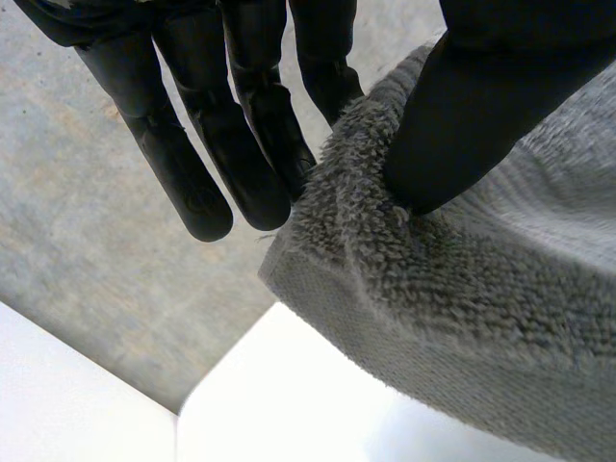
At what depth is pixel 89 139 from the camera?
56.0cm

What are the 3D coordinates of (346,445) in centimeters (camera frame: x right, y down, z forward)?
(3.6, 20.5, 36.5)

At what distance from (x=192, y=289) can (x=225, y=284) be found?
0.189 feet

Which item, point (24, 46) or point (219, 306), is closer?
point (24, 46)

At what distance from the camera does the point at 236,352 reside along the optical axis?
671 mm

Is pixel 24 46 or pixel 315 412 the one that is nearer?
pixel 315 412

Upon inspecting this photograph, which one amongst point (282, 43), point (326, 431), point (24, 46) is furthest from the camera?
point (282, 43)

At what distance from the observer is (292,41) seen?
0.627 m

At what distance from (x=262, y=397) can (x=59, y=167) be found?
17.58 inches

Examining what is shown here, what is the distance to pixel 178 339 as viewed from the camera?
0.659 m

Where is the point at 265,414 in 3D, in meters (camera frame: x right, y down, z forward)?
(-0.057, 0.234, 0.489)

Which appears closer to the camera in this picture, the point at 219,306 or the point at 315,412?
the point at 315,412

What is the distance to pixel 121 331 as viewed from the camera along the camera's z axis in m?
0.627

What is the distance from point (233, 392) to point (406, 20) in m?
0.707

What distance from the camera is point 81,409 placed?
20.26 inches

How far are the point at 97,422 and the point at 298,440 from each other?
304mm

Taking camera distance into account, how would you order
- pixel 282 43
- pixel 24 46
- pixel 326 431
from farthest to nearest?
pixel 282 43
pixel 24 46
pixel 326 431

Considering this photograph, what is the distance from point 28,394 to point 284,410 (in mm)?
325

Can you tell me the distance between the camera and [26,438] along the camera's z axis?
1.398 feet

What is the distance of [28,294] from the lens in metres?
0.573

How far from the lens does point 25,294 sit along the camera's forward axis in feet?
1.877

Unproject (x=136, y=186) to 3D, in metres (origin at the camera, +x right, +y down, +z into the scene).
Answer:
(-0.272, -0.076, 0.593)

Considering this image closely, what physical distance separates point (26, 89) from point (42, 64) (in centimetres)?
4.1
